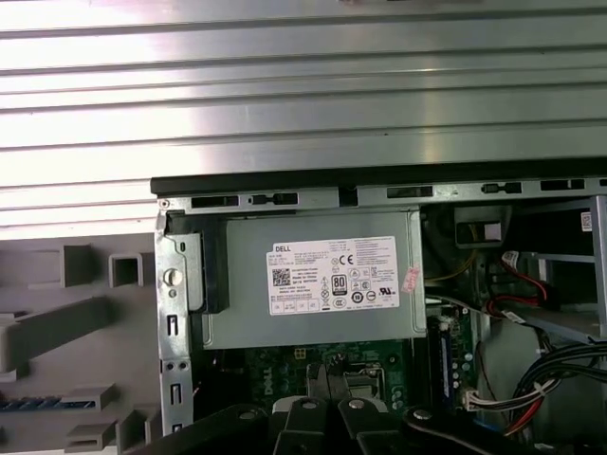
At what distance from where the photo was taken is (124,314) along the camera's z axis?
1.214 feet

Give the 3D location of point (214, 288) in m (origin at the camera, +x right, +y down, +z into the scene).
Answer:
(-0.049, 0.032, 0.213)

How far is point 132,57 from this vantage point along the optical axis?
0.383 meters

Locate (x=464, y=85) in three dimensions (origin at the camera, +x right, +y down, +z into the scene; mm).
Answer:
(169, -153, 389)

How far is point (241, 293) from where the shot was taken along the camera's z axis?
0.727 ft

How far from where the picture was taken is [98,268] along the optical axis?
37.1cm

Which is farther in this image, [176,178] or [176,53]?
[176,53]

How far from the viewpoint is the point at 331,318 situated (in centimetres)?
22.3

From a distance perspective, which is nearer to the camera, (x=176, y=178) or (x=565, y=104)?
(x=176, y=178)

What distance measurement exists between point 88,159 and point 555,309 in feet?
1.458

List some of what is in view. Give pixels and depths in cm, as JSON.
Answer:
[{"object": "ram", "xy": [33, 405], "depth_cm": 35.0}]

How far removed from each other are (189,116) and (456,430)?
36.8cm

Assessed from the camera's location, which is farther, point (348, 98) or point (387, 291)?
point (348, 98)

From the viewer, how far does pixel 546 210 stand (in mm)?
274

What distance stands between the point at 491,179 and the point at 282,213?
12.3 centimetres

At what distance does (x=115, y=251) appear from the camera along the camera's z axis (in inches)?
14.65

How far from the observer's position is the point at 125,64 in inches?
15.06

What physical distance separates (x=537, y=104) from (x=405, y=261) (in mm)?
291
